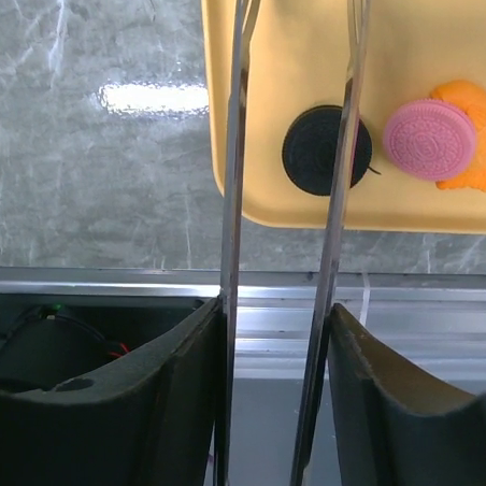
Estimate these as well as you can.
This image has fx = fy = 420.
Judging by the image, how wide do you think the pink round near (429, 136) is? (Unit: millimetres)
43 mm.
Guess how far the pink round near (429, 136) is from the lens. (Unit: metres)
0.200 m.
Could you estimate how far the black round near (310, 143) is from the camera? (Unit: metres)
0.208 m.
